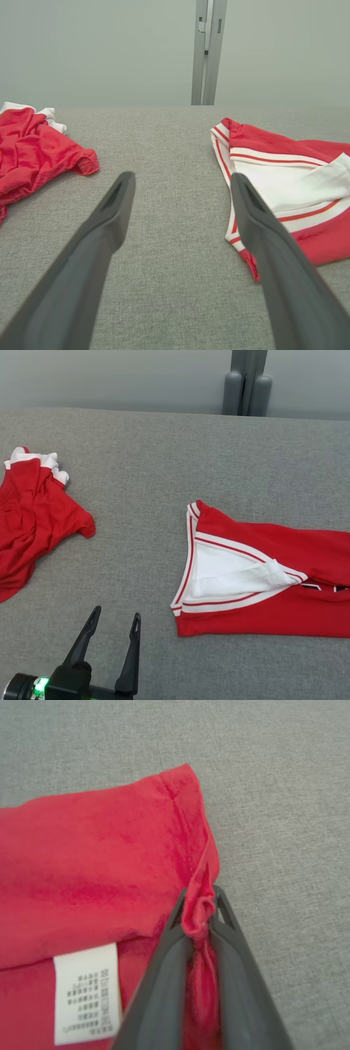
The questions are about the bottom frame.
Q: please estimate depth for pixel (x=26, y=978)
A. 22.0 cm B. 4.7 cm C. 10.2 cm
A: C
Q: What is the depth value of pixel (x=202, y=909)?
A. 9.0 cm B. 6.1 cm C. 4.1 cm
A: A
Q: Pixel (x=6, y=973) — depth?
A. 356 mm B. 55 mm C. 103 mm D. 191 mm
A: C
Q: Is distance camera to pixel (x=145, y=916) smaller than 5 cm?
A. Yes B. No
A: B
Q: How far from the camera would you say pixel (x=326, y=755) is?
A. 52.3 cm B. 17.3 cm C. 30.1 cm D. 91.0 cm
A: B
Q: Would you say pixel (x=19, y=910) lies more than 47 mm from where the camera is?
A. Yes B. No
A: A
